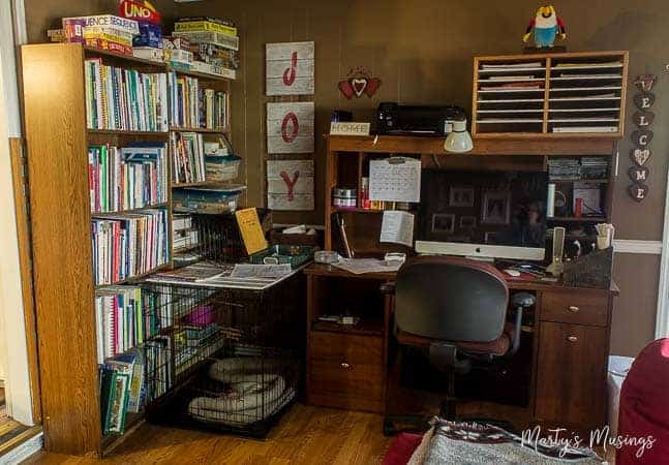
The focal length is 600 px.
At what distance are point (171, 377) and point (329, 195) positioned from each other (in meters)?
1.30

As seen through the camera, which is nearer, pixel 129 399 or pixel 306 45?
pixel 129 399

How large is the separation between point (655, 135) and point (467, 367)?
1601 mm

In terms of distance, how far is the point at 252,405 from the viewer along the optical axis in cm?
293

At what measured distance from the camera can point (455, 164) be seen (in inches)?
132

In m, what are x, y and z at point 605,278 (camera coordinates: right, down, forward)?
(1.22, 0.21, 2.72)

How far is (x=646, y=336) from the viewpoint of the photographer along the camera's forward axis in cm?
326

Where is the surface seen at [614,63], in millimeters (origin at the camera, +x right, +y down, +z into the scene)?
(1307, -788, 2805)

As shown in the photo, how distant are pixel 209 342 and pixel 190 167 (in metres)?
1.03

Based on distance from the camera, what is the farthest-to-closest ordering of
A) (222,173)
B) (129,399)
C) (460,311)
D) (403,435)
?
(222,173)
(129,399)
(460,311)
(403,435)

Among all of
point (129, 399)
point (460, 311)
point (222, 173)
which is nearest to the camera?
point (460, 311)

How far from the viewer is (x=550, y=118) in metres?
2.98

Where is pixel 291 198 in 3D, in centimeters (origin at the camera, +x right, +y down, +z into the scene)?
(-27, -21, 370)

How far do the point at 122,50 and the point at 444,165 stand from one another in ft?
5.77

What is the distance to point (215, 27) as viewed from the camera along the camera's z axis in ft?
11.0

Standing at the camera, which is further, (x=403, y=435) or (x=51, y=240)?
(x=51, y=240)

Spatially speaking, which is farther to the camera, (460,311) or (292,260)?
(292,260)

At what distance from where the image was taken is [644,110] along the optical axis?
3092 mm

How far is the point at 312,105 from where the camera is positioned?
3586 mm

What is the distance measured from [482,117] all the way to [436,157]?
1.31ft

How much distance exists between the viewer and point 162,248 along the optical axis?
10.00 ft

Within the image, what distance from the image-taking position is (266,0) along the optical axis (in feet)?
11.8

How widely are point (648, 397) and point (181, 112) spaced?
2.62 m
